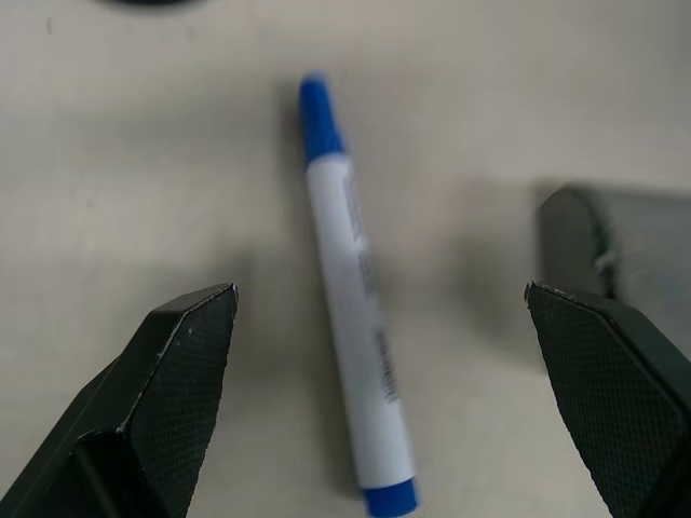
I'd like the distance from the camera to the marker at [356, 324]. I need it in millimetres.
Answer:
About 102 mm.
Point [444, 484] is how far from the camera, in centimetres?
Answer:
About 10 cm.
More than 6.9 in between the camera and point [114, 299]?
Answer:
No.
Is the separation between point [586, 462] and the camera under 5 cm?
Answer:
No.
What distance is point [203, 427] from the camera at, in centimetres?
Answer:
About 8 cm.
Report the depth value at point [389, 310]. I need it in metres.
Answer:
About 0.12 m.
